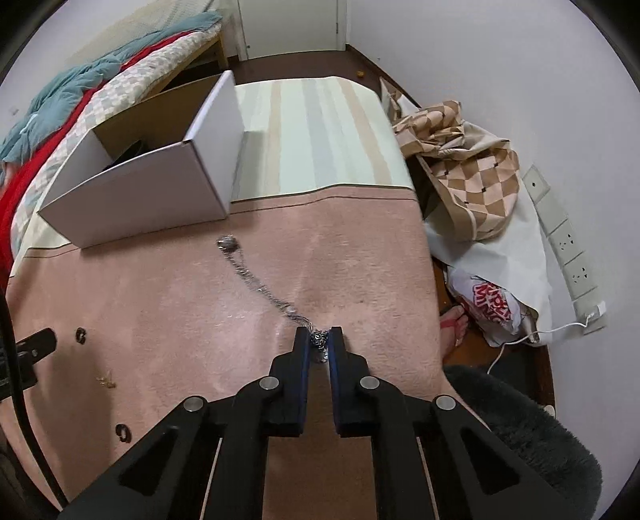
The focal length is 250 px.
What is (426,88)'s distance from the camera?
79.6cm

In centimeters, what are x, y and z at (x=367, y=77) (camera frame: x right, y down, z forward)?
(31.8, -126.2, 121.1)

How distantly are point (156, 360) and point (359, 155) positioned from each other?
8.49 inches

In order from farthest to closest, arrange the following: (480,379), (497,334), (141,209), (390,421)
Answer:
(497,334) > (480,379) > (141,209) > (390,421)

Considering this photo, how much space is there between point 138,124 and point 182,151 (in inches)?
6.21

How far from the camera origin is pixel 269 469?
0.099 metres

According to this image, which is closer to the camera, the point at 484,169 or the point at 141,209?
the point at 141,209

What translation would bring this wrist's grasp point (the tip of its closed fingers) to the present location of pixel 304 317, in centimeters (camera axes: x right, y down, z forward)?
(-0.9, -1.1, 0.6)

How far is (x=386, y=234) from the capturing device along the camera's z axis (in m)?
0.158

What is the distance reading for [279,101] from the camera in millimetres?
236

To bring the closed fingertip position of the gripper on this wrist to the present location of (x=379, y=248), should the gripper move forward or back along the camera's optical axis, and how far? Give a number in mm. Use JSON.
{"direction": "forward", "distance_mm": 24}

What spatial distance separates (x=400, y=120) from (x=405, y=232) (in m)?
0.600

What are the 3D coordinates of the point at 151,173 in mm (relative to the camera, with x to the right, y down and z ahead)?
(-99, -58, 113)

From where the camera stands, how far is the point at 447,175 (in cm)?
54.3

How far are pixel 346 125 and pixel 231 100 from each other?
0.109 m

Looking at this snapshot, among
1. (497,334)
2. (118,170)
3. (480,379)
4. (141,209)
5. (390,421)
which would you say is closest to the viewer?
(390,421)

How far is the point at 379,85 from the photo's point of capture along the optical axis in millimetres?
1155

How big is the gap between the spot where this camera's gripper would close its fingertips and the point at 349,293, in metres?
0.032

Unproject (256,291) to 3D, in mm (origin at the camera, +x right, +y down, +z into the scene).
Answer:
(-37, 12, 142)

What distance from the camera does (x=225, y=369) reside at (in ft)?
0.403

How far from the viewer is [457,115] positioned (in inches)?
18.64

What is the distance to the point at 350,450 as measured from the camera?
103 millimetres

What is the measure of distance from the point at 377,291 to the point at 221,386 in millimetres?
105

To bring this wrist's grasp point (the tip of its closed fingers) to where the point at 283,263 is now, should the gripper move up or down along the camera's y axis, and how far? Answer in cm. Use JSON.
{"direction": "up", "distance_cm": 4.2}

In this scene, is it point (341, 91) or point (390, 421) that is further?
point (341, 91)

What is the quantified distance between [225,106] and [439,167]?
0.595 metres

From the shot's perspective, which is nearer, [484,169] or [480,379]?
[480,379]
